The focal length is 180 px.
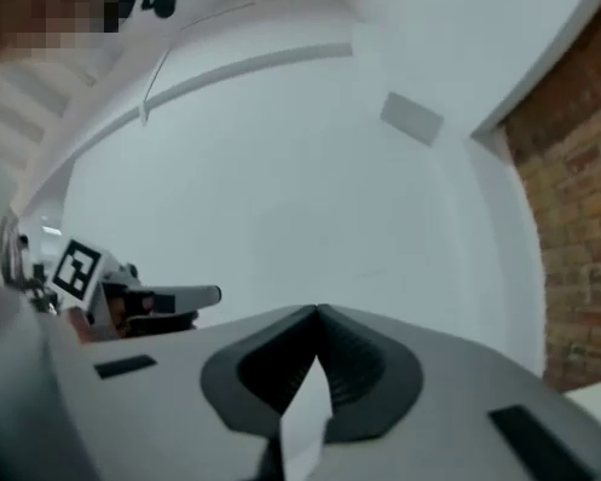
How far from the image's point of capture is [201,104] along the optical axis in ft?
2.366

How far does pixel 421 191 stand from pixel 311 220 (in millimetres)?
412

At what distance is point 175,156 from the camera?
0.695 meters

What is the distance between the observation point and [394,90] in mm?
449

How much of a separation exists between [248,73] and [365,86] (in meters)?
0.625

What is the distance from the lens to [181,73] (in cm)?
71.7

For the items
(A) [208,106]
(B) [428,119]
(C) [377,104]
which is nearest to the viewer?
(B) [428,119]

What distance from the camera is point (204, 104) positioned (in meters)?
0.718

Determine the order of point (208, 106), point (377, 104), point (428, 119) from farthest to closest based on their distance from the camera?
1. point (208, 106)
2. point (377, 104)
3. point (428, 119)

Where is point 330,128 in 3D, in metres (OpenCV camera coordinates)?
(0.115, -0.436, 0.622)

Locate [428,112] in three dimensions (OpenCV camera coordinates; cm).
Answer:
(43.7, -42.3, 44.0)

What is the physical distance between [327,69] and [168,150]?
88.0 centimetres

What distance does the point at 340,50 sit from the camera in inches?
24.80

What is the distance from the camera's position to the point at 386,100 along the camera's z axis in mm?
498

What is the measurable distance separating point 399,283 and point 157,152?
1181 millimetres

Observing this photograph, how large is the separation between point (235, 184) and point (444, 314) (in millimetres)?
874

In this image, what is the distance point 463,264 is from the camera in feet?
1.645

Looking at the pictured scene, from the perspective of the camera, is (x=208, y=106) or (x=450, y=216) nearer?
(x=450, y=216)

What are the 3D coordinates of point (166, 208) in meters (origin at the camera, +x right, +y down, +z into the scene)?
(-0.561, -0.117, 0.665)

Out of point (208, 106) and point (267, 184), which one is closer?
point (267, 184)

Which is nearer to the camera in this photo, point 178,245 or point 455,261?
point 455,261

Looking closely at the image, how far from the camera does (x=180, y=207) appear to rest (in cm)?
65.6

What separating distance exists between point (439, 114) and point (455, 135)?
0.304ft
